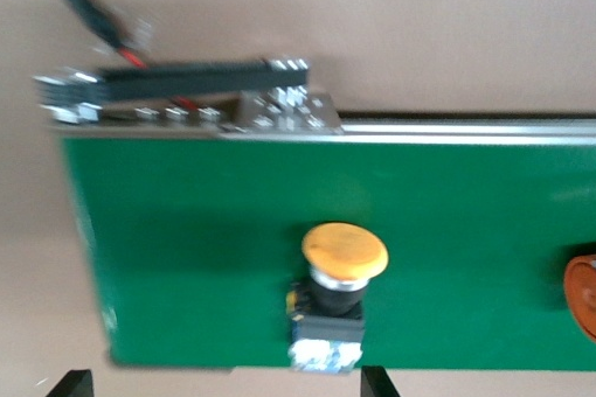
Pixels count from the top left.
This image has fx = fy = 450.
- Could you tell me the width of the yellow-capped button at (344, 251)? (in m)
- I'd put it at 0.04 metres.
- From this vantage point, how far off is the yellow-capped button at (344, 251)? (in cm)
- Roughly 22 centimetres from the viewpoint.
